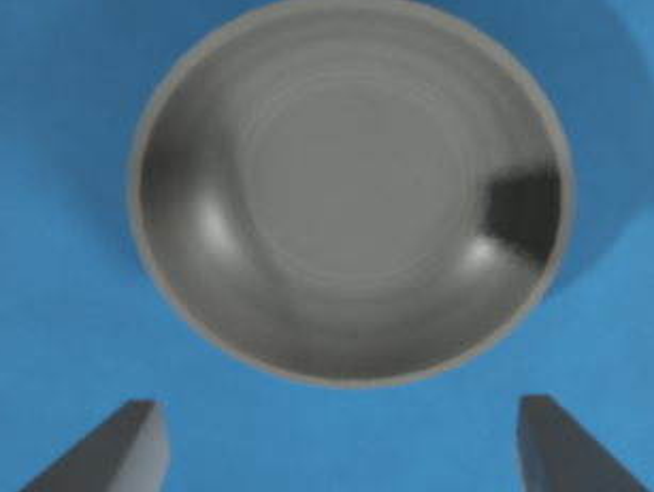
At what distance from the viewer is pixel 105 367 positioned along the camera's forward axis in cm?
20.5

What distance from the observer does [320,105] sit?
150 mm

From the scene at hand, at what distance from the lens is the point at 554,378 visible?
19.6 cm

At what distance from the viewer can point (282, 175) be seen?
0.16 meters

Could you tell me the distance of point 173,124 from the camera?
5.61 inches

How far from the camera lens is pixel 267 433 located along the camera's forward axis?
21.6 centimetres

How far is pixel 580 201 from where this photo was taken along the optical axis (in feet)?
0.53

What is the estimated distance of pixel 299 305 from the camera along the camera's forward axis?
0.18 meters
